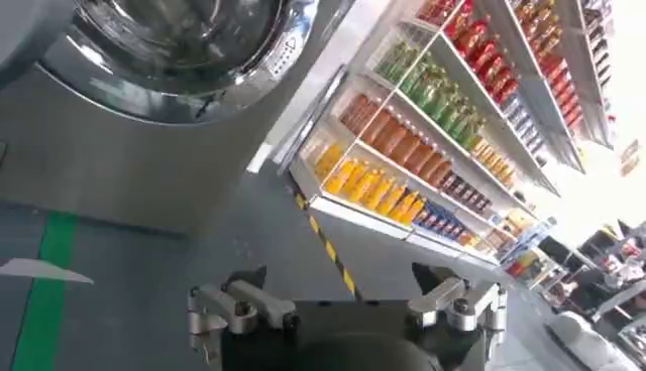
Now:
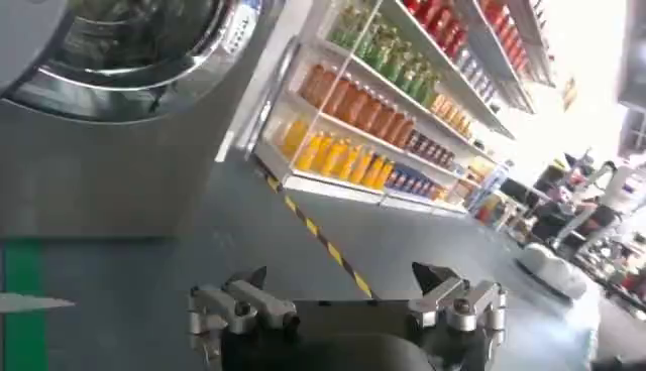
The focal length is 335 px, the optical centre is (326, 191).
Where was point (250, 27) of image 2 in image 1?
[298, 49]
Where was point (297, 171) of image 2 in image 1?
[326, 194]
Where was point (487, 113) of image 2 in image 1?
[531, 165]
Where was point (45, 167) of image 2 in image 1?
[94, 153]
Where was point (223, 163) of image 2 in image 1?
[256, 175]
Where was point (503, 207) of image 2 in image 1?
[540, 265]
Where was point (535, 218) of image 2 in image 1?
[575, 284]
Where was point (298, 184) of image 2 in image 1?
[324, 207]
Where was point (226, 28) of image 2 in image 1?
[275, 49]
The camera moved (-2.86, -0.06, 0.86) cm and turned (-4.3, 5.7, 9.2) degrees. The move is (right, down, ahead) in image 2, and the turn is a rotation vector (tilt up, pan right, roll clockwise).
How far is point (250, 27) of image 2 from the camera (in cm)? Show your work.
Same point in image 1: (298, 49)
Lens distortion: small
With the camera's turn undone = (298, 49) rotated by (4.3, -5.7, -9.2) degrees = (237, 25)
Parallax in x = 237 − 250 = -13 px
Pixels from centre = 237 − 326 = -89 px
Depth = (focal length × move right − pixels from centre × move ahead) ÷ parallax = (335 × (-2.86) − (-89) × 0.86) ÷ (-13) = (-958.1 − (-76.54)) ÷ (-13) = -881.56 ÷ (-13) = 67.8 cm
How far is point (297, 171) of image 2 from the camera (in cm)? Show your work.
Same point in image 1: (326, 194)
Lens distortion: small
With the camera's turn undone = (326, 194) rotated by (4.3, -5.7, -9.2) degrees = (291, 172)
Parallax in x = 291 − 297 = -6 px, too small to triangulate
Estimated depth ≈ 169.5 cm
